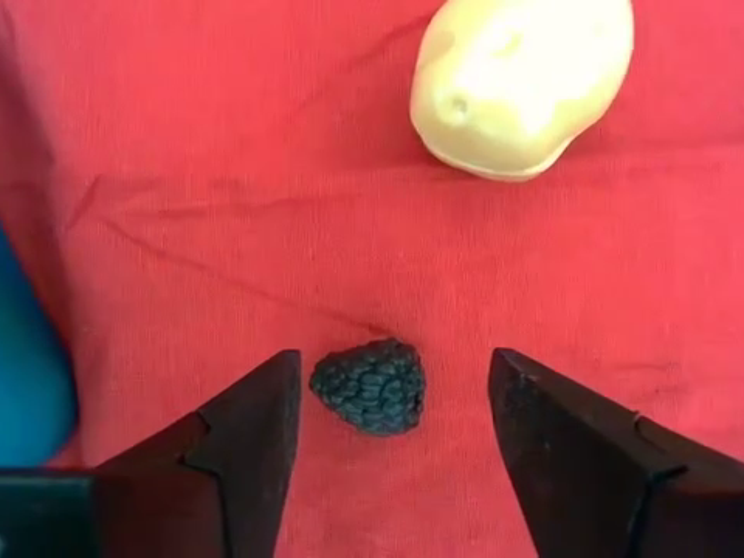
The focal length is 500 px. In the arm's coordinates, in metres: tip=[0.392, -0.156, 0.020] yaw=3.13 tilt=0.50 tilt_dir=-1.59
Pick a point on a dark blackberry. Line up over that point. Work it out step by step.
Dark blackberry: at (371, 385)
Spot straight below the gripper: (379, 371)
Error right in the image ≈ -0.002 m
Error up in the image ≈ -0.004 m
Image right, in the arm's axes = (cos(yaw), sin(yaw)) = (cos(3.13), sin(3.13)) = (-1.000, 0.012)
Image up, in the arm's axes = (-sin(yaw), cos(yaw)) = (-0.012, -1.000)
Move = error right × image right + error up × image up = -0.002 × (-1.000, 0.012) + (-0.004) × (-0.012, -1.000) = (0.002, 0.004) m
Target = tip + move = (0.392, -0.156) + (0.002, 0.004) = (0.394, -0.152) m
Length of the move = √(0.002² + 0.004²) = 0.004 m
Lined up to begin with (within 0.02 m)? 0.004 < 0.02, so yes
